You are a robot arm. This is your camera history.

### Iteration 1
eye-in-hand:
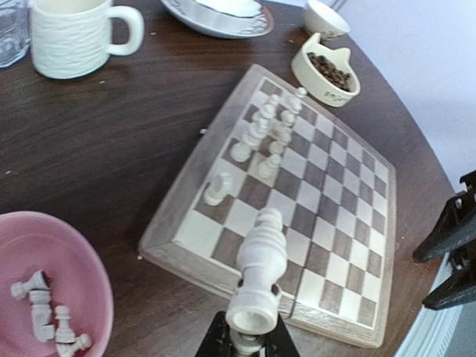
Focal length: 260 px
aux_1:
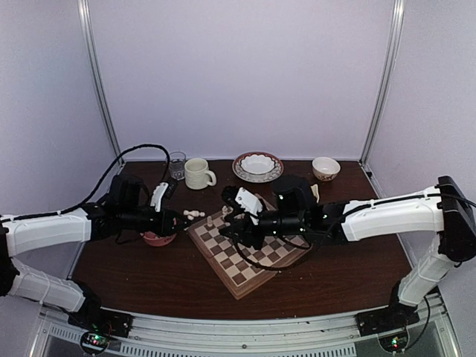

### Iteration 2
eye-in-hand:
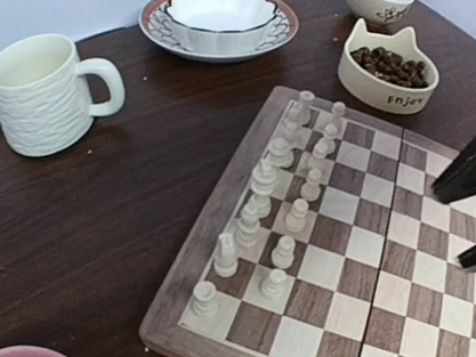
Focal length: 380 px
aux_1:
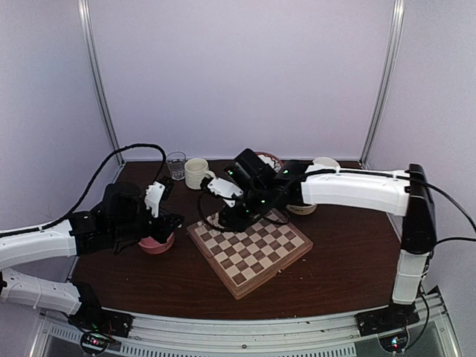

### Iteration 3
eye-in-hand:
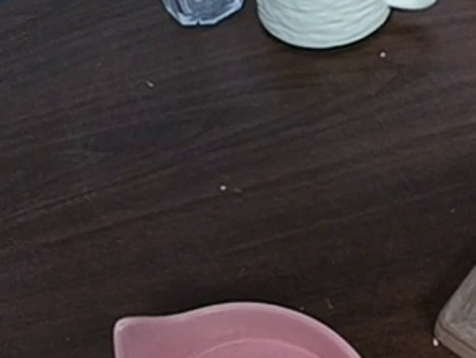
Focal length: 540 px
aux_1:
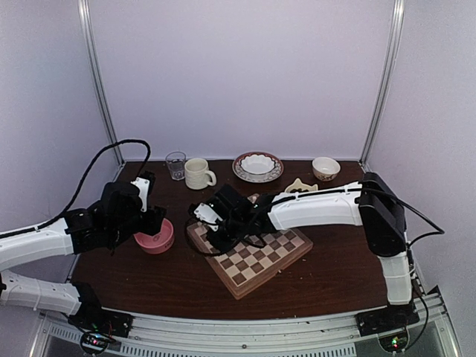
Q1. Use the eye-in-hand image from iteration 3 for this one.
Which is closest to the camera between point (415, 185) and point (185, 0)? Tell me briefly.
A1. That's point (415, 185).

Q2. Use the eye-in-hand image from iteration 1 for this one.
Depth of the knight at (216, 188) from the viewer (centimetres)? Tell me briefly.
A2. Roughly 20.7 cm from the viewpoint.

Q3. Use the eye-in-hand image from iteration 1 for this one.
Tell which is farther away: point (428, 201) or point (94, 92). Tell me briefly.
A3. Point (428, 201) lies farther out.

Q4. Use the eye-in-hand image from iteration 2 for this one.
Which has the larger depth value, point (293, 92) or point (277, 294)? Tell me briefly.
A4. The more distant is point (293, 92).

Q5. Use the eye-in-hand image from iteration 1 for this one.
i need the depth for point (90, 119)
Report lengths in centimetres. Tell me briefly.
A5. Maybe 23.9 cm.

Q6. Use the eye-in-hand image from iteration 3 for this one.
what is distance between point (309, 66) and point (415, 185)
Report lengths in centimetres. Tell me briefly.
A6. The distance is about 11.7 cm.

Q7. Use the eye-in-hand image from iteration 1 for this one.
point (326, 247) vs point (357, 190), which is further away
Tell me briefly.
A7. The more distant is point (357, 190).

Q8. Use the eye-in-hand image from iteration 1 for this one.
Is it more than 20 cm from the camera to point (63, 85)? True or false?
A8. True.

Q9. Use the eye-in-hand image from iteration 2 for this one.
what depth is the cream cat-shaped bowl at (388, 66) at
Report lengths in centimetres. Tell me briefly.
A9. It's 45.9 cm away.

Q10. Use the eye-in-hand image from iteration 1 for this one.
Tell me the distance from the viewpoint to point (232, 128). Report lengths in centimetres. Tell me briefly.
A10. Depth: 27.6 cm.

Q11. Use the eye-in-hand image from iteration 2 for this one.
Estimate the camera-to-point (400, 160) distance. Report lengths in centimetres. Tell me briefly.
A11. It's roughly 34.7 cm from the lens.

